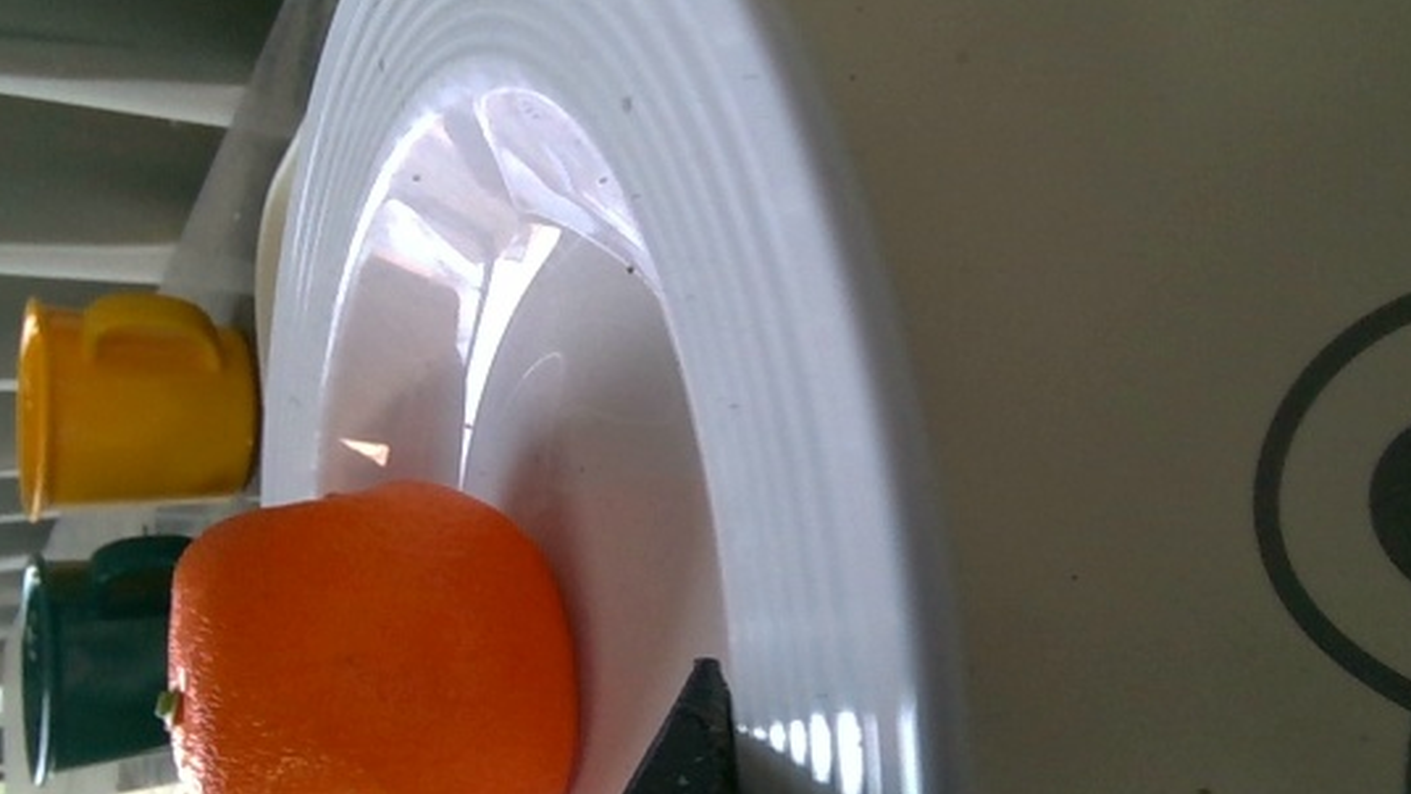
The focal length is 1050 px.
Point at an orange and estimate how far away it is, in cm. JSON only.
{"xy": [374, 719], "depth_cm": 14.1}
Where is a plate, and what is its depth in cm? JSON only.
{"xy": [584, 298], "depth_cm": 16.0}
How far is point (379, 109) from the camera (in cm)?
16.8
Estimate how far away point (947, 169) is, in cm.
11.7
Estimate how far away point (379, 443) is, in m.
0.21
